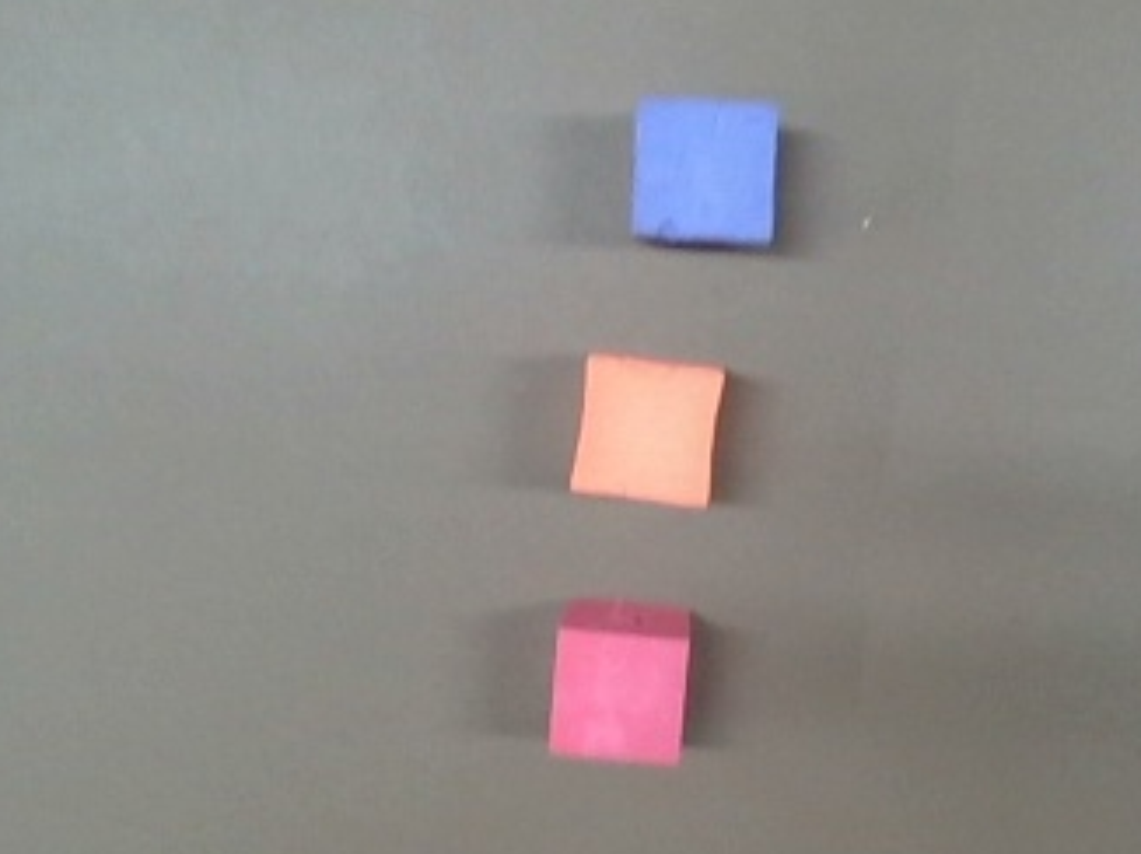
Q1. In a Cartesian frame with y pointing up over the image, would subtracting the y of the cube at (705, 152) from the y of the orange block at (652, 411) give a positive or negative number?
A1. negative

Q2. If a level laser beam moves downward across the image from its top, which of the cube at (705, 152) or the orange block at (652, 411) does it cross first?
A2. the cube

